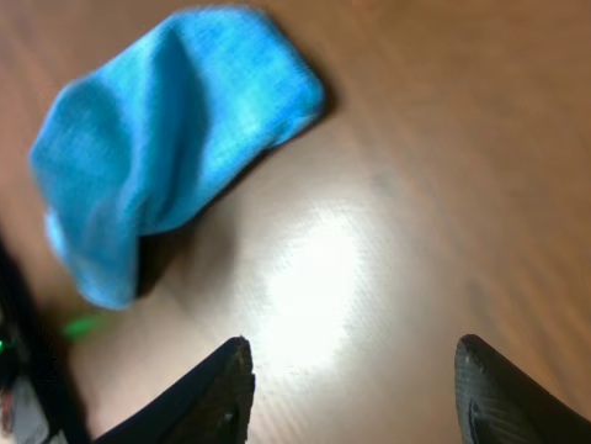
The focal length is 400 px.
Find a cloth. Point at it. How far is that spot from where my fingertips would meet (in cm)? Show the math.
Where the fingertips would meet: at (347, 367), depth ≈ 9.5 cm
Cloth: at (206, 94), depth ≈ 28.1 cm
Ahead = object depth - fingertip depth = 28.1 - 9.5 = 18.6 cm
Right of the fingertips ≈ -10.0 cm
Down from the fingertips ≈ -12.4 cm
Distance = √(ahead² + right² + down²) = √(18.6² + (-10.0)² + (-12.4)²) = 24.5 cm
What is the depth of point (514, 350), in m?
0.209
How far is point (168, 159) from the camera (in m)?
0.279
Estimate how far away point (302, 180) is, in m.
0.263
